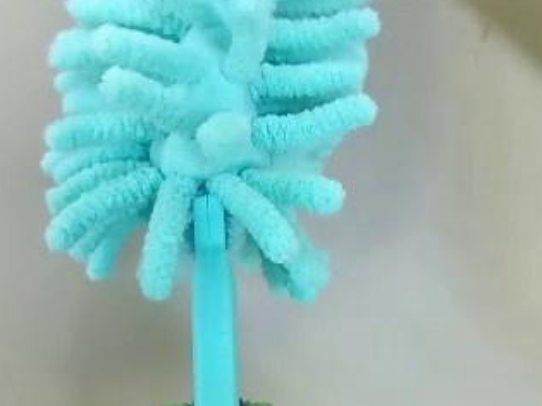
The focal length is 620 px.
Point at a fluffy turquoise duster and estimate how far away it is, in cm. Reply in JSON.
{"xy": [210, 62], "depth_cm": 11.8}
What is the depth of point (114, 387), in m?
0.237
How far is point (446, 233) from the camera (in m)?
0.240
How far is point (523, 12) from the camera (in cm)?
23.5
